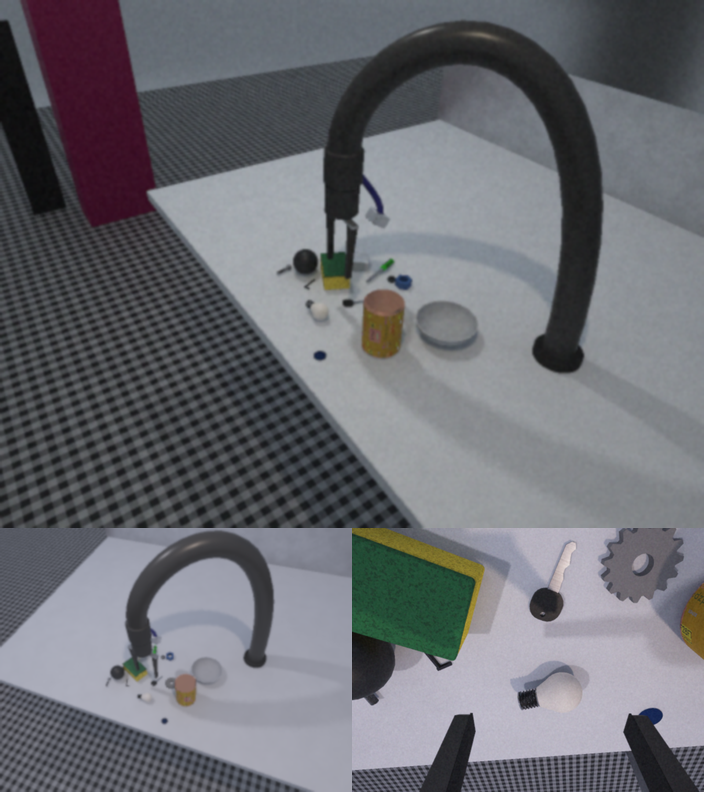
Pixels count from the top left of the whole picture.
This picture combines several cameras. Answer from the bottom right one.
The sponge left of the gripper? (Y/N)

Y

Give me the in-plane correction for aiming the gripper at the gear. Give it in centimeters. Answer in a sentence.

To aim the arm at the gear, jog it 7.4 cm right and 5.1 cm up.

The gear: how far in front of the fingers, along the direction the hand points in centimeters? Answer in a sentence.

In the gripper's forward direction, the gap from the tips to the gear measures 8.6 cm.

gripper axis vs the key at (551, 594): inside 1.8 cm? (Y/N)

N

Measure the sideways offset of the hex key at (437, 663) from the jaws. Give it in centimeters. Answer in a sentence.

The side offset from the fingertips to the hex key at (437, 663) works out to 8.8 cm left.

